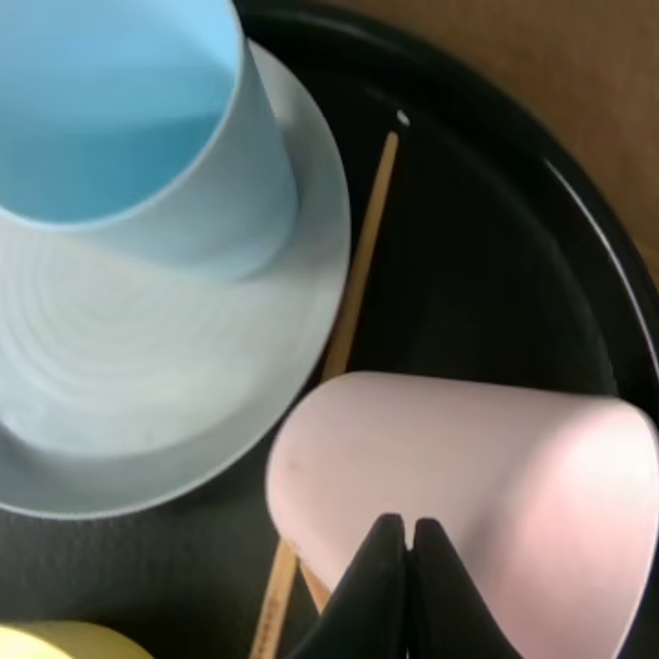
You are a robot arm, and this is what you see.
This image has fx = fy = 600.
- Please identify whether the light-blue cup at (114, 134) or the thin wooden chopstick at (270, 625) is farther from the gripper's fingertips.
- the light-blue cup
- Which horizontal direction does the light-blue cup at (114, 134) take toward the large round black tray at (513, 301) in this image, right or left?
- right
- moving the gripper 60mm forward: do the fingertips end up short of the large round black tray at (513, 301)? Write 1 for yes and 0 for no.
- 1
- The large round black tray at (513, 301) remains still. In the picture, must the light-blue cup at (114, 134) travel down or up to get to it?
- down
